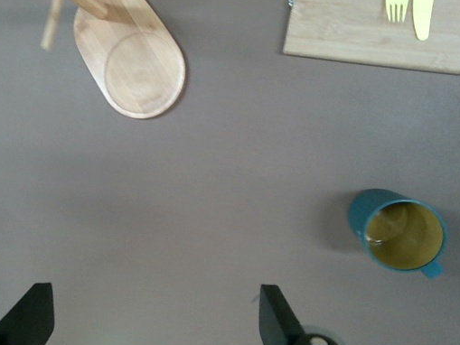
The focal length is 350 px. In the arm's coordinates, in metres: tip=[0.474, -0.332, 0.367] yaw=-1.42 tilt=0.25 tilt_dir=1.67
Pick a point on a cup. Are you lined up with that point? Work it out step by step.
Cup: at (402, 231)
Going straight down, the gripper lands at: (232, 194)
Error right in the picture ≈ 0.224 m
Error up in the picture ≈ -0.044 m
Picture right, in the arm's axes = (cos(yaw), sin(yaw)) = (cos(-1.42), sin(-1.42)) = (0.150, -0.989)
Picture up, in the arm's axes = (-sin(yaw), cos(yaw)) = (0.989, 0.150)
Move = error right * picture right + error up * picture up = 0.224 * (0.150, -0.989) + (-0.044) * (0.989, 0.150) = (-0.010, -0.228) m
Target = tip + move = (0.474, -0.332) + (-0.010, -0.228) = (0.464, -0.560) m
Distance to move = sqrt((-0.010)^2 + (-0.228)^2) = 0.228 m
Lined up (within 0.02 m)? 0.228 >= 0.02, so no
